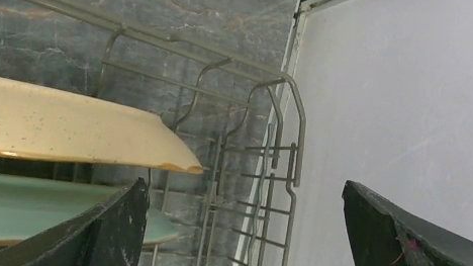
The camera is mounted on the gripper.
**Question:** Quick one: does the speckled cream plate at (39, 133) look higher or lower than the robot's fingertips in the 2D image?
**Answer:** Higher.

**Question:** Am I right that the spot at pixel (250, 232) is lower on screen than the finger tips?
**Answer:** Yes.

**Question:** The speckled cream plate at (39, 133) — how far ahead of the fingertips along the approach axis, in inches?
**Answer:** 0.6 inches.

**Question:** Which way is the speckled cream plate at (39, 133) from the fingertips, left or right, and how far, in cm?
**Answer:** Left 7.6 centimetres.

